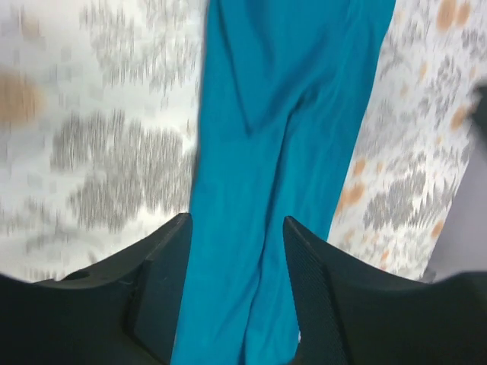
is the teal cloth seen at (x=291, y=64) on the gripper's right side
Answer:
Yes.
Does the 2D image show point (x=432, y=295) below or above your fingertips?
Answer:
Below.
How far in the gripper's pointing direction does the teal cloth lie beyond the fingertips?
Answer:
Roughly 6.4 inches.
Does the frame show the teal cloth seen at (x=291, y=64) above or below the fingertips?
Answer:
Above.
